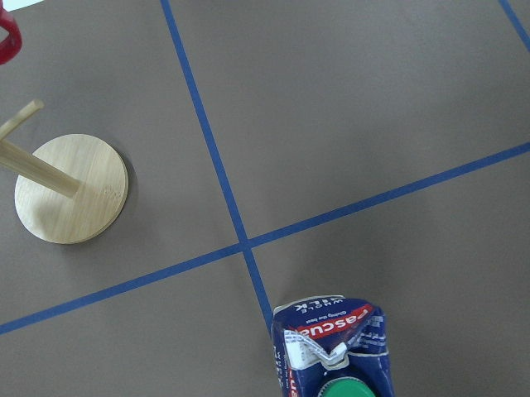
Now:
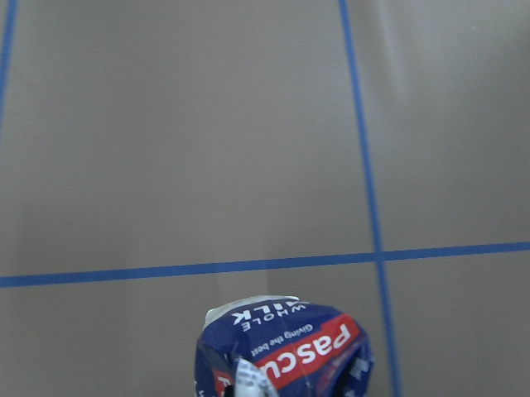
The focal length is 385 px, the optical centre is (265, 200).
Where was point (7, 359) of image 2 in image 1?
[310, 291]
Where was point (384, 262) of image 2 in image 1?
out of view
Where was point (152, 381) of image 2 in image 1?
[433, 280]
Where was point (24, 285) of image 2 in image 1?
[298, 231]
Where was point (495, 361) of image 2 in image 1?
out of view
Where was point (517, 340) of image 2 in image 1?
out of view
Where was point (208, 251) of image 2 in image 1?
[435, 162]
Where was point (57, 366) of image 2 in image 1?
[351, 287]
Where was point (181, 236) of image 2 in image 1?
[407, 157]
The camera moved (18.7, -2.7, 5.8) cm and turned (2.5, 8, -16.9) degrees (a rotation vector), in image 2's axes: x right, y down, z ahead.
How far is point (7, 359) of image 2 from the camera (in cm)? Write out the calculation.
In image 1: (310, 291)
Lens distortion: small
Corrected for the turn = (310, 291) rotated by (-2.5, -8, 16.9) degrees = (226, 310)
Shift in x = 226 - 7 = 219 px
Pixels from centre = 226 - 265 = -39 px
Depth = (focal length * move right - pixels from centre * move ahead) / shift = (385 * 18.7 - (-39) * 5.8) / 219 = (7199.5 - (-226.2)) / 219 = 7425.7 / 219 = 33.9 cm
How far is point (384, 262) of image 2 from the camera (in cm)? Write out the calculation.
In image 1: out of view, so can't triangulate
Estimated depth ≈ 42.0 cm
